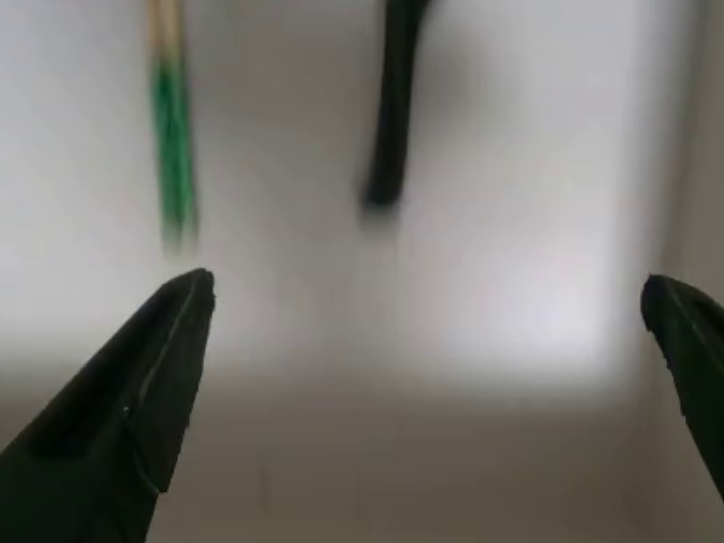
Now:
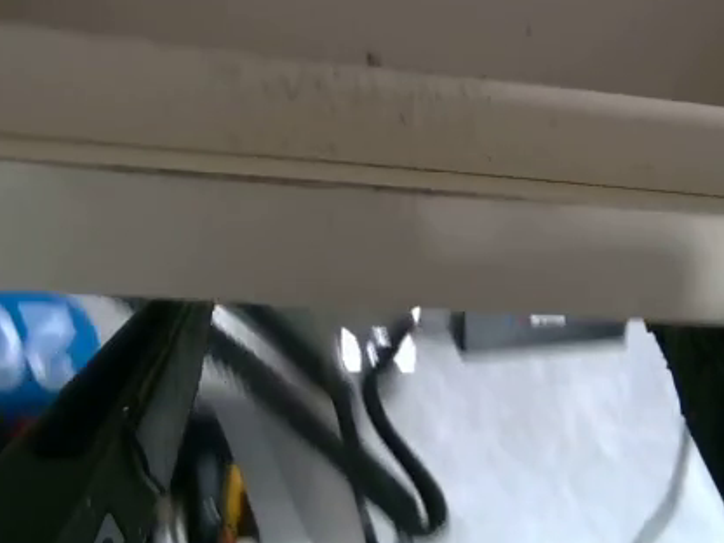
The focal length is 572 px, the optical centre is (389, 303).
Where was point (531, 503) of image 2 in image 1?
out of view
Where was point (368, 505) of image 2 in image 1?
out of view
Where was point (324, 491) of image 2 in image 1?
out of view
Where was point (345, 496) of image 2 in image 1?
out of view
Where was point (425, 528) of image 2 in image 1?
out of view
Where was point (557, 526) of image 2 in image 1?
out of view
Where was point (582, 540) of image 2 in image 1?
out of view
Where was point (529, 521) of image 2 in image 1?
out of view
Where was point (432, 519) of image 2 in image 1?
out of view
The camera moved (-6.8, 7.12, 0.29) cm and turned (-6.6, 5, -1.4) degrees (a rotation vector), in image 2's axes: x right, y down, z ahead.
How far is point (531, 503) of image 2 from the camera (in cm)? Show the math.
Match in image 1: out of view, so can't triangulate
Depth by eye ≈ 73.4 cm
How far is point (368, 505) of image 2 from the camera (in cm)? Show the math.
Match in image 1: out of view, so can't triangulate
Depth by eye ≈ 46.8 cm
